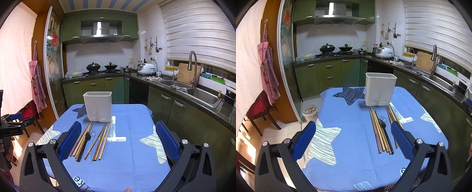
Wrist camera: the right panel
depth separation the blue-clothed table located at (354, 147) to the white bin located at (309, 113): 92 centimeters
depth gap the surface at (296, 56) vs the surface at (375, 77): 109 centimeters
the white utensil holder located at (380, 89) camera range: 41 centimeters
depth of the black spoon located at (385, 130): 32 centimeters
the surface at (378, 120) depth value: 37 centimeters
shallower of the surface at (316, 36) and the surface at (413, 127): the surface at (413, 127)
